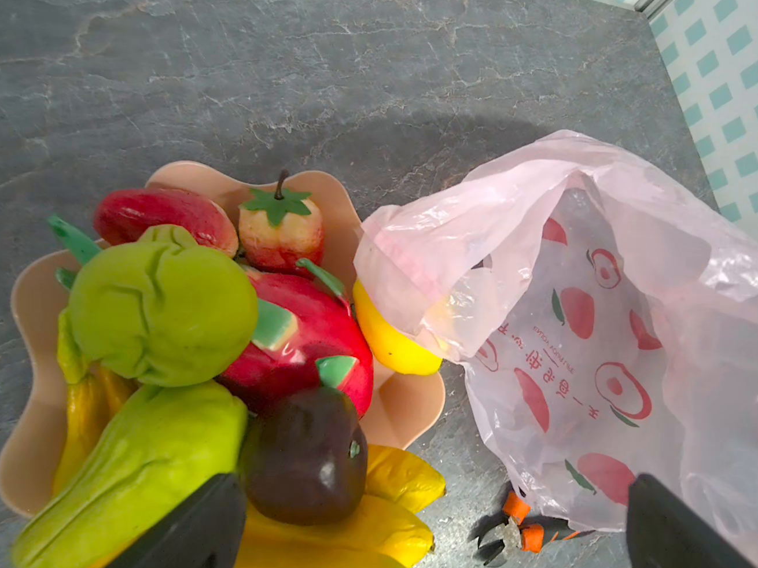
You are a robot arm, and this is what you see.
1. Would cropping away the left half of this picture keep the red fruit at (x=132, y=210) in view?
No
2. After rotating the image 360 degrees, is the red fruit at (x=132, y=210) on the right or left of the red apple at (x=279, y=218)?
Left
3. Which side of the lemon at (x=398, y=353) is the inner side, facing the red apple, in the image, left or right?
Left
